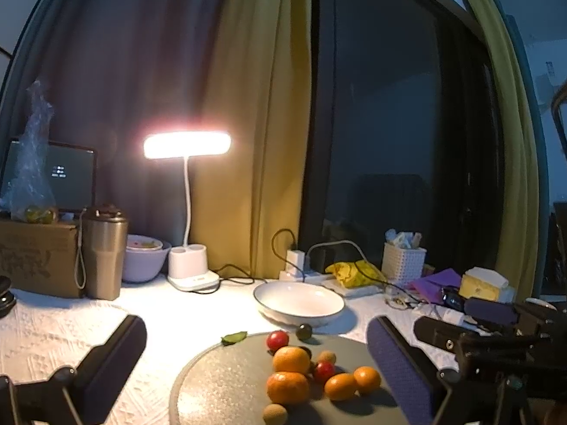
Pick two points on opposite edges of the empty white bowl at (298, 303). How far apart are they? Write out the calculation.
Actual size ≈ 17.2 cm
Edge pixels: (256, 299), (343, 309)
Size in pixels = √((343 - 256)² + (309 - 299)²) = 88 px
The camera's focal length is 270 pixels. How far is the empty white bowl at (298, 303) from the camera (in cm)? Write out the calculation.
Depth = focal length · actual size / size in pixels = 270 · 17.2 / 88 = 52.8 cm
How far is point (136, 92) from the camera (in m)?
0.518
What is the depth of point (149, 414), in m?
0.206
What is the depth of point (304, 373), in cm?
28.2
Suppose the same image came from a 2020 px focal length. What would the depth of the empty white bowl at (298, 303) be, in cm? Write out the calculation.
Depth = focal length · actual size / size in pixels = 2020 · 17.2 / 88 = 394.8 cm
